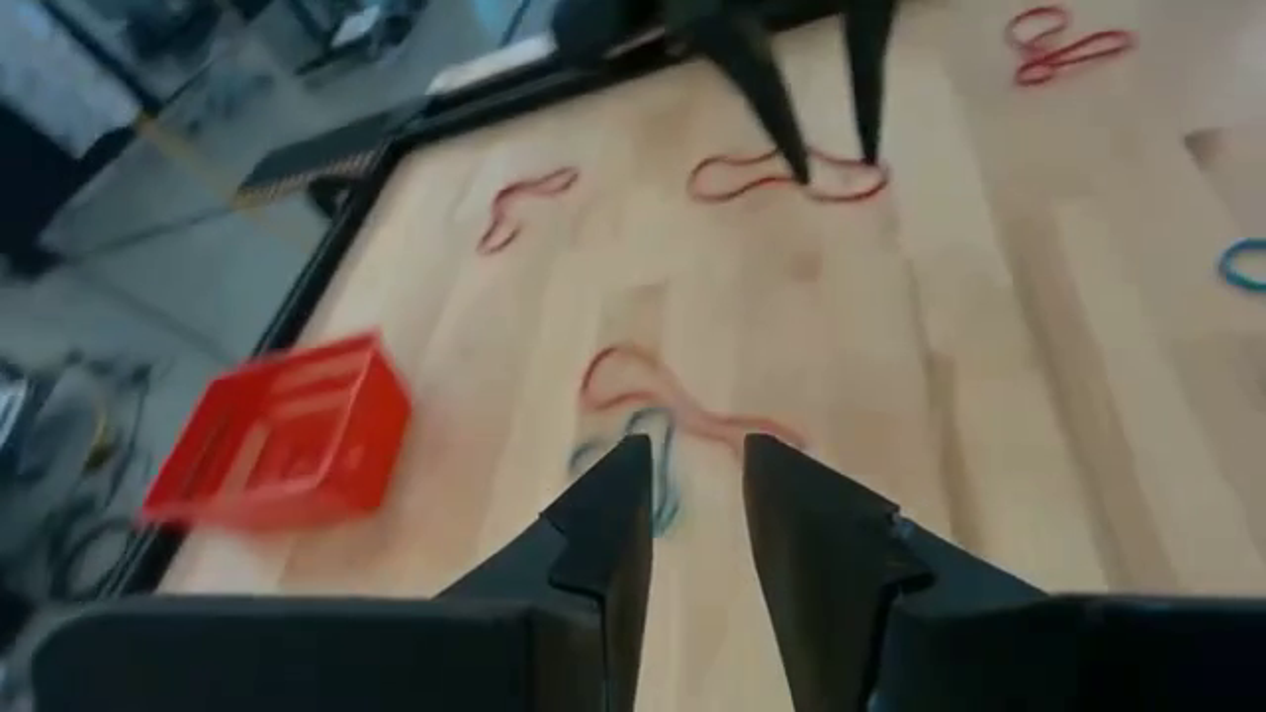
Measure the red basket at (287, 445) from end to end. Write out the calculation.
Real size ≈ 16.1 cm
Endpoints: (159, 474), (411, 412)
Size in the image = √((411 - 159)² + (474 - 412)²) = 260 px
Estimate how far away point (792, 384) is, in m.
0.33
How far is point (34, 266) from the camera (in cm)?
371.7
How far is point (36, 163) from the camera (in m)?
3.68
